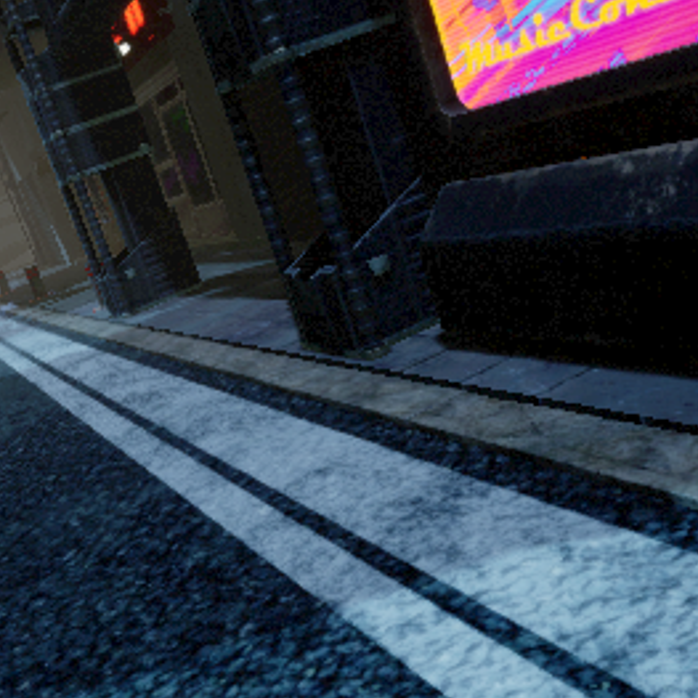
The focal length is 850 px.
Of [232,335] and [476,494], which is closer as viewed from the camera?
[476,494]

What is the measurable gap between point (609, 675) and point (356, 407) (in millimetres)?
1973

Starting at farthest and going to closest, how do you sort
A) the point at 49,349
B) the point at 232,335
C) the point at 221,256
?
the point at 221,256
the point at 49,349
the point at 232,335

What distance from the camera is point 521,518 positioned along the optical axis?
247 centimetres

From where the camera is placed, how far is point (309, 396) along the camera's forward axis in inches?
159

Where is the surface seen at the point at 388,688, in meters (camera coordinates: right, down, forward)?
(0.07, 0.73, 1.87)

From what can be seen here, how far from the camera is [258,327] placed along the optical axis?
18.5 feet

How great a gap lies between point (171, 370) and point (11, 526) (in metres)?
2.25

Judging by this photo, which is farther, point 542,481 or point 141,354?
point 141,354

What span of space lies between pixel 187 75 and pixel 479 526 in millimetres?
8650

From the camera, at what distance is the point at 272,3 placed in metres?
3.73

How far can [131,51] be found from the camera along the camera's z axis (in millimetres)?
9536

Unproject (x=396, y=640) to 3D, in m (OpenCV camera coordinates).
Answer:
(0.09, 0.68, 2.03)

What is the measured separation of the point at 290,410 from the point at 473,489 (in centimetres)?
144

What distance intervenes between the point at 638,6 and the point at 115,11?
151 inches

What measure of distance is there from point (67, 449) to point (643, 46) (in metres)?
3.81

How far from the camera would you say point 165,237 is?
827 centimetres

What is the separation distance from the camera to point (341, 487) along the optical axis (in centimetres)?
294

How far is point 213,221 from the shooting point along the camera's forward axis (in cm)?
1214

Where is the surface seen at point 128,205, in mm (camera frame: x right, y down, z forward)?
(-2201, -1409, 8095)

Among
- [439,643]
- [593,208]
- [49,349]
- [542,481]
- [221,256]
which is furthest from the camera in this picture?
[221,256]

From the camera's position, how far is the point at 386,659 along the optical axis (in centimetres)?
197

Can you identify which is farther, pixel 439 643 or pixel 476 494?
pixel 476 494
